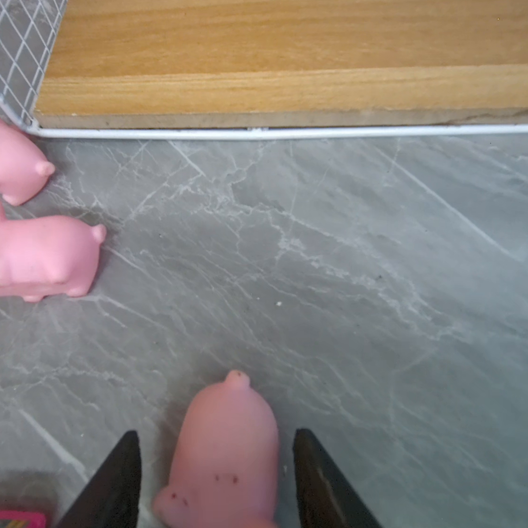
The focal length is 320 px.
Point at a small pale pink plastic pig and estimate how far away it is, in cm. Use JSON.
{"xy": [217, 498], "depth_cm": 8.3}
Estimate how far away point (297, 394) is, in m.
0.11
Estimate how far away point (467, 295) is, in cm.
11.8
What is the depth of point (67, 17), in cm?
16.7
